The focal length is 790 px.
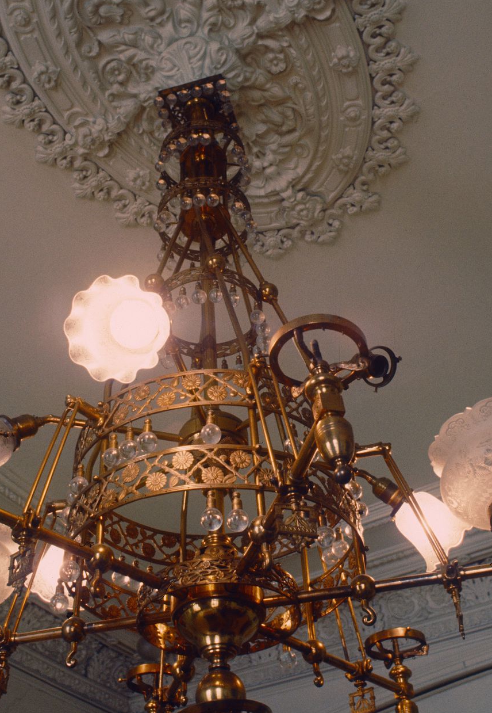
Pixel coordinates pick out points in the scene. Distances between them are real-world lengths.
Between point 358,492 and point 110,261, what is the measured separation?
1.47 m

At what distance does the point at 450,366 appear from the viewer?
317cm

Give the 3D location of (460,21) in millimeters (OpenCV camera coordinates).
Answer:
(599, -936, 2207)

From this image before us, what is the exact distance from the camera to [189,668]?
1.72 m

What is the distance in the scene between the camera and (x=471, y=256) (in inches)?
109

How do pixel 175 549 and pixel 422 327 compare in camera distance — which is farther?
pixel 422 327

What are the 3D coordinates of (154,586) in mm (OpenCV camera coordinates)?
(-187, 466, 1617)

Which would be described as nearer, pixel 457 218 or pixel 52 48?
pixel 52 48

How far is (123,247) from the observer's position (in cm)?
274

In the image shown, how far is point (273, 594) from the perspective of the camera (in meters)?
1.71

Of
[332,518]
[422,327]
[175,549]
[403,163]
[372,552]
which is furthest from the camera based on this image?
[372,552]

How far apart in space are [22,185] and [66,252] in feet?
0.98

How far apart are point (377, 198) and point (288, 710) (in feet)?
9.47

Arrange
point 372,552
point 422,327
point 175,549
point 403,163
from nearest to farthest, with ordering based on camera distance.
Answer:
point 175,549, point 403,163, point 422,327, point 372,552

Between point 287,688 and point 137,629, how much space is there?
9.82 feet

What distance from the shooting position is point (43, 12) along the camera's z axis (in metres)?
2.16

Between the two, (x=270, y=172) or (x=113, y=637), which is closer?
(x=270, y=172)

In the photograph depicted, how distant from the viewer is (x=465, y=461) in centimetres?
148

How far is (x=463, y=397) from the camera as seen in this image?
3322 millimetres

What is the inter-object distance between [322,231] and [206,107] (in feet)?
2.13

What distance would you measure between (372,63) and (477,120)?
0.38 m

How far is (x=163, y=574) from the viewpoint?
1642mm

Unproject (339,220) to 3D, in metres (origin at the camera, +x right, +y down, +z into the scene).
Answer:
(0.31, -0.46, 2.65)
